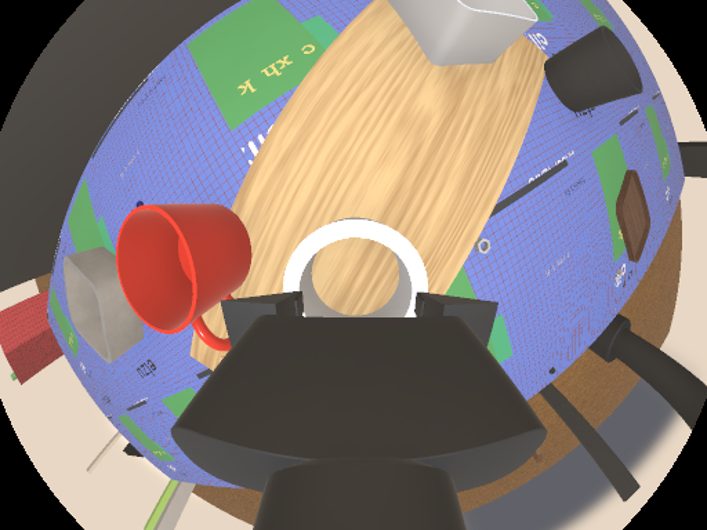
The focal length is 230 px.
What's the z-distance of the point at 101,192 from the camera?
17.9 centimeters.

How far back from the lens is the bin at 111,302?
15.6 centimeters.

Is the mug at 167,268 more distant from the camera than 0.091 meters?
Yes.

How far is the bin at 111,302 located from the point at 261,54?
30.4 centimeters.

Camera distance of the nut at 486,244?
19.0 centimeters.

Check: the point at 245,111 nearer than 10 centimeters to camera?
No.

